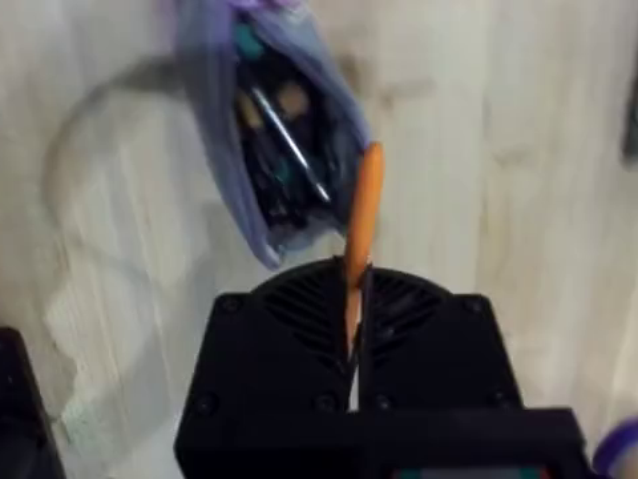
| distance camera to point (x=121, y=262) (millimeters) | 386 |
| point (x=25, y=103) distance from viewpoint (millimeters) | 334 |
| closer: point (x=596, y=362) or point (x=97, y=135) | point (x=97, y=135) |
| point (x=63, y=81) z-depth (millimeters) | 333 |
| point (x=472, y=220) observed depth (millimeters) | 424 |
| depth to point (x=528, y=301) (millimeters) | 467 |
